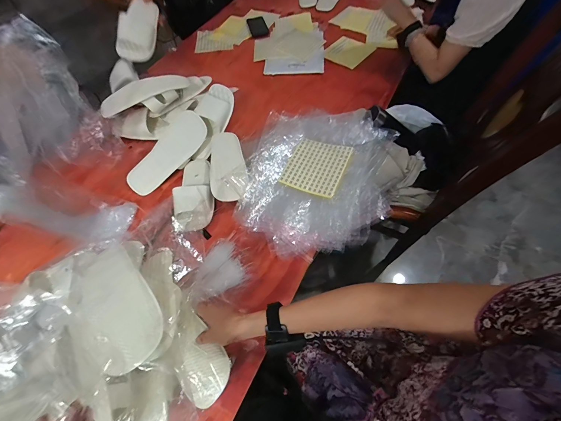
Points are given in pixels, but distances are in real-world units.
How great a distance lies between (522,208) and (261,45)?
137.5 cm

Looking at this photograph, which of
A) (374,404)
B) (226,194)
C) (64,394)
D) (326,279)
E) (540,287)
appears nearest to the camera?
(540,287)

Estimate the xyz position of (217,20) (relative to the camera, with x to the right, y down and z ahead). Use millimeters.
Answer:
(-302, -916, 1335)

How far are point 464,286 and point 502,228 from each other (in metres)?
1.238

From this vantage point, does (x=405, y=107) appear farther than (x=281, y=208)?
Yes

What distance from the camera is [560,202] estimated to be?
123.8 centimetres

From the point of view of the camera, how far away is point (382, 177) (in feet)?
2.312

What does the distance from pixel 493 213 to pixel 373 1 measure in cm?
104.2

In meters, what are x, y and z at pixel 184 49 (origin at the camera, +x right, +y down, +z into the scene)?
(-0.426, -0.712, 1.227)

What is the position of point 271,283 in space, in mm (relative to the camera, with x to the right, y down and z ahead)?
(-22, 169, 642)

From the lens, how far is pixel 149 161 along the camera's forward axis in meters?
0.795

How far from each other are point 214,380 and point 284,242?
319 mm

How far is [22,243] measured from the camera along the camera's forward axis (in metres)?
0.756

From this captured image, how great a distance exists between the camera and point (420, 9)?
137.4 centimetres

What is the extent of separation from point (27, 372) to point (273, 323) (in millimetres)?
465

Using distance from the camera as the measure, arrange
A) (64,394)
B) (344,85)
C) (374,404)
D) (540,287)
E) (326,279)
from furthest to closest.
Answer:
(326,279) → (344,85) → (64,394) → (374,404) → (540,287)

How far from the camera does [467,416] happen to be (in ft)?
0.659

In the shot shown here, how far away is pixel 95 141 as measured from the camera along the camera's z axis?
2.750 ft

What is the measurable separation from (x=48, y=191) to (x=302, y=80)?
2.957ft

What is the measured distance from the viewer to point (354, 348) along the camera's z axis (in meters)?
0.528

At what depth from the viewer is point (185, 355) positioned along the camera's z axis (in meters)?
0.509

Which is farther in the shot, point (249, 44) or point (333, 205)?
point (249, 44)

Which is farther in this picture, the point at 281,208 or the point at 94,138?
the point at 94,138
